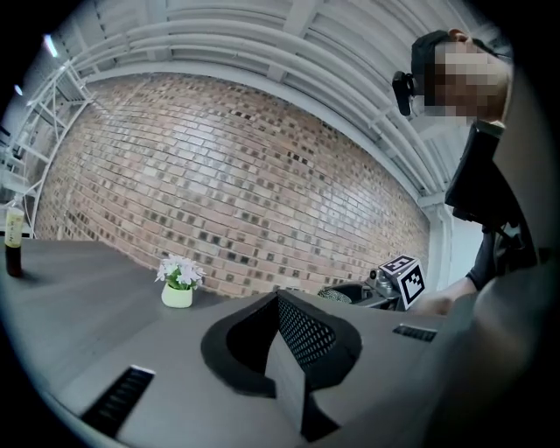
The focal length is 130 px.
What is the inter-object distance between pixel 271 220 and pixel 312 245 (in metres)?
0.327

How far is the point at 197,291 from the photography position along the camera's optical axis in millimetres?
583

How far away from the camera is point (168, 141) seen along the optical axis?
25.35 inches

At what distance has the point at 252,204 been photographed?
78.0 cm

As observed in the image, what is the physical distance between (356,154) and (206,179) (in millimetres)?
1376

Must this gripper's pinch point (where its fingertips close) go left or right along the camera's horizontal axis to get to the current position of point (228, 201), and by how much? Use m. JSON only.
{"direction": "left", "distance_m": 0.304}

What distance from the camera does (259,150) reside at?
2.736ft

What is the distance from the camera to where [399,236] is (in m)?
1.264

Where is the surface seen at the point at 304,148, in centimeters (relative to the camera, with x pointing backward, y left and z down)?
(-95.0, -19.2, -57.7)

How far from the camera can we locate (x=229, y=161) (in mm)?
764

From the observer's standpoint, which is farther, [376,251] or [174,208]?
[376,251]

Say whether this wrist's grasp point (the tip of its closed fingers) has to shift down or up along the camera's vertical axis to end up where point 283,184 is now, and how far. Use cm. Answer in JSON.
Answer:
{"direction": "up", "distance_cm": 30.4}

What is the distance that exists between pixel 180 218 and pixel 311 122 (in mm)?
1282

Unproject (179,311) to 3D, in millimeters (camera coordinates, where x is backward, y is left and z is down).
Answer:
(-376, 381, 343)

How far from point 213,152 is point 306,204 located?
0.708m

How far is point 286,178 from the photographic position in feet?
2.854

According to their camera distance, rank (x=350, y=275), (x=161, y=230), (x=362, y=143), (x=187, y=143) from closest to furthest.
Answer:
(x=161, y=230) < (x=187, y=143) < (x=350, y=275) < (x=362, y=143)

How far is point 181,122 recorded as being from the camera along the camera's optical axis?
0.677 metres

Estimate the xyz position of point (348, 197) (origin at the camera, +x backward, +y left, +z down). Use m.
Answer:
(-1.031, -0.583, -0.206)

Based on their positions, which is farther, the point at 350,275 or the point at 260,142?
the point at 350,275

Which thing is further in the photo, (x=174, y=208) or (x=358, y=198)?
(x=358, y=198)

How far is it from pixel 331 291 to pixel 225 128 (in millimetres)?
1078

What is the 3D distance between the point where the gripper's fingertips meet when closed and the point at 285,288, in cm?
76.7

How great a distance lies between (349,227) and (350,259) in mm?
262

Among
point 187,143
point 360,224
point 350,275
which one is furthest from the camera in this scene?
point 360,224

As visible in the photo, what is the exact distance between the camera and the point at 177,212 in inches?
25.19

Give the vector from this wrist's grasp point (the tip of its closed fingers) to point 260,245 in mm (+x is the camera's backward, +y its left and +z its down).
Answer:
(-657, 121, 87)
